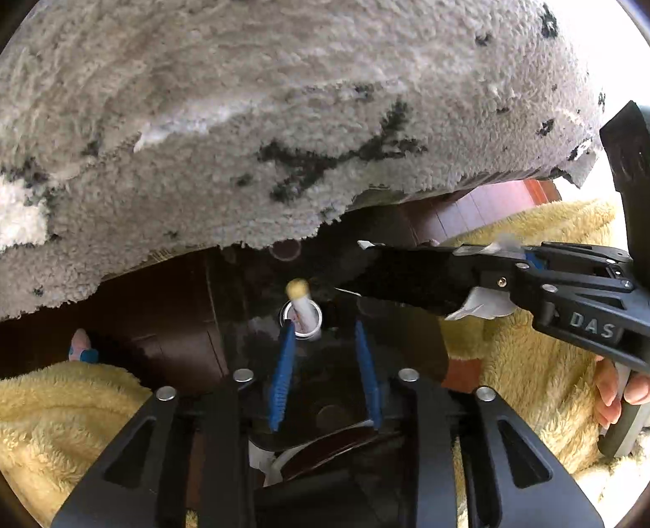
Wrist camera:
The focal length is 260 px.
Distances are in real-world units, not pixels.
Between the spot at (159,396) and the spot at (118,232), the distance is 8.0 cm.
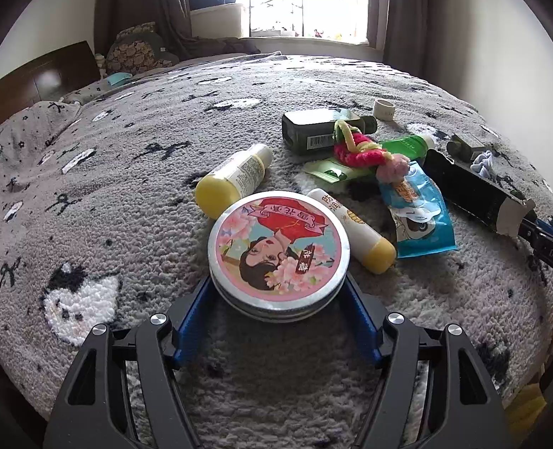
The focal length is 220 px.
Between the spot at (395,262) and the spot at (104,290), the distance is 18.9 cm.
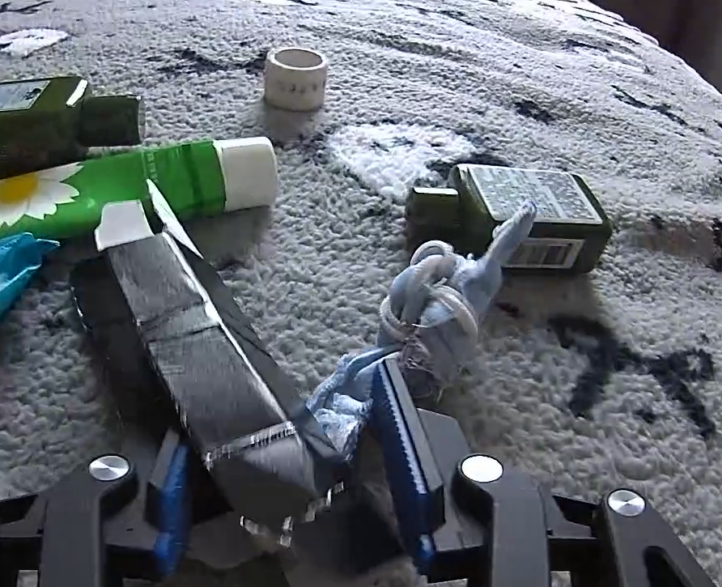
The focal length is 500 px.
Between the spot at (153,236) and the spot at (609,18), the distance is 94.4 cm.
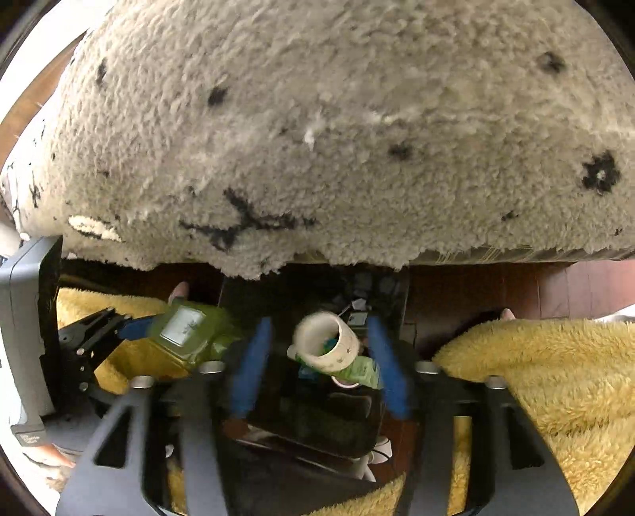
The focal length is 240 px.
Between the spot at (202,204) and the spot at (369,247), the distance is 9.8 cm.
